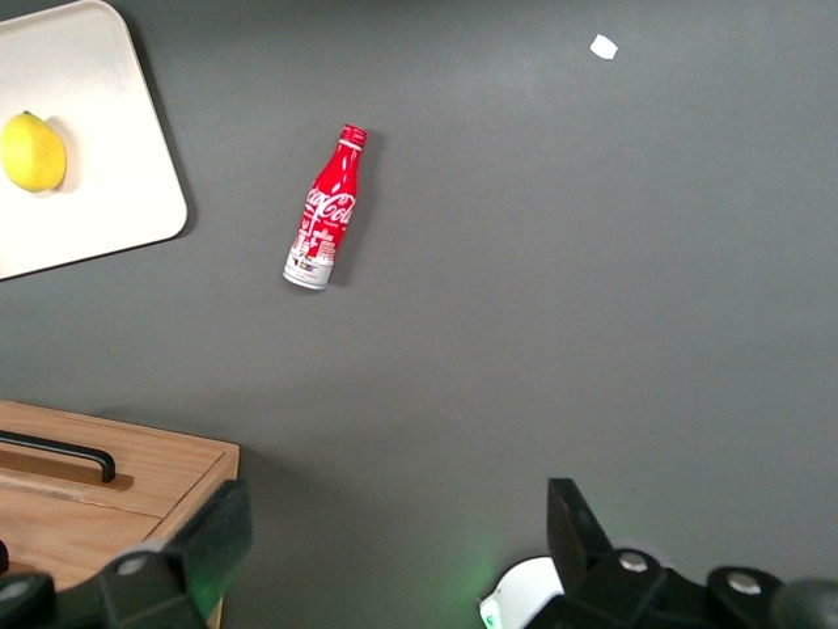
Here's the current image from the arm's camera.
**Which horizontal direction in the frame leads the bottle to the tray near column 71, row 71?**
left

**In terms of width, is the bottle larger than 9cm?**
no

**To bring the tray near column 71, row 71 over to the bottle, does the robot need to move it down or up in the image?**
down

